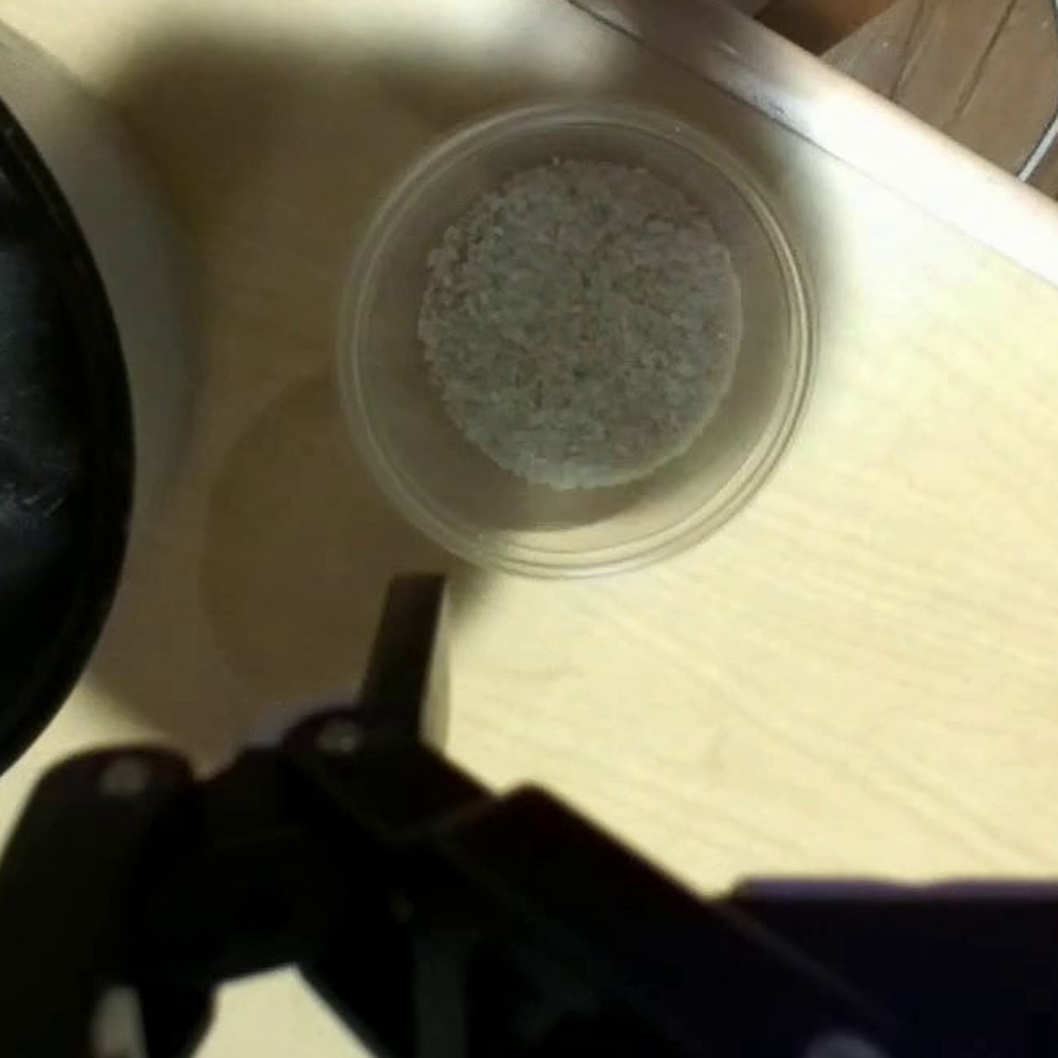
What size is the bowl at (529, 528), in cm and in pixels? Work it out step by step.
True size ≈ 15.9 cm
Edge pixels: (338, 339), (812, 339)
Apparent size = 812 − 338 = 474 px
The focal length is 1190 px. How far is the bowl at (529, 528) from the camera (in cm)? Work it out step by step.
Distance = focal length × true size ÷ apparent size = 1190 × 15.9 ÷ 474 = 39.9 cm
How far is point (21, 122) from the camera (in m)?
0.250
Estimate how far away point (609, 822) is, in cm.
46.8
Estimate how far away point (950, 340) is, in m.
0.415
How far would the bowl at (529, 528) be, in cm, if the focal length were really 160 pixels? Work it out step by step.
Distance = focal length × true size ÷ apparent size = 160 × 15.9 ÷ 474 = 5.4 cm
